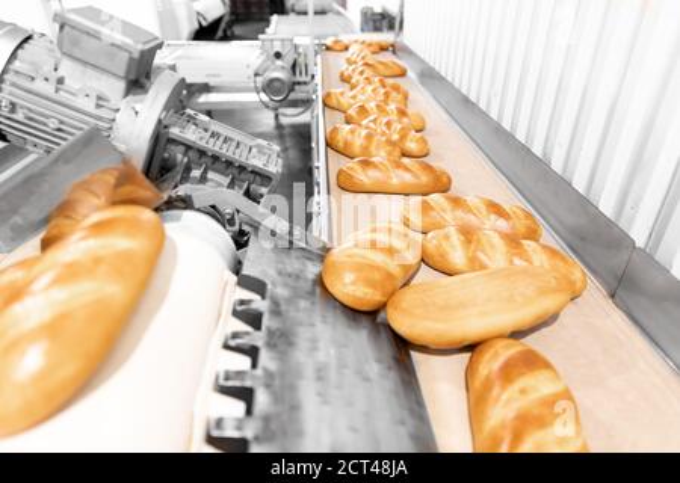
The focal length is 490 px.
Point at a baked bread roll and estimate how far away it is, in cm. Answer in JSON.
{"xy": [476, 305], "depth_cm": 66.6}
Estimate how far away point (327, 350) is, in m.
0.618
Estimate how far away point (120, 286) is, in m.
0.517
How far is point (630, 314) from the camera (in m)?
0.779
